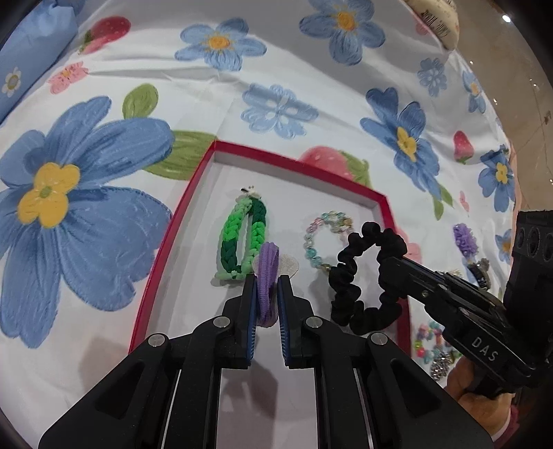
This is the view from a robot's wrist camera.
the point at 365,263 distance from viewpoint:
0.202 m
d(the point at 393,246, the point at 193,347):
0.140 m
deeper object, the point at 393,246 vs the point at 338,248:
the point at 338,248
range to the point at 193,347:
0.063 m
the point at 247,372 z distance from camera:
0.123 m
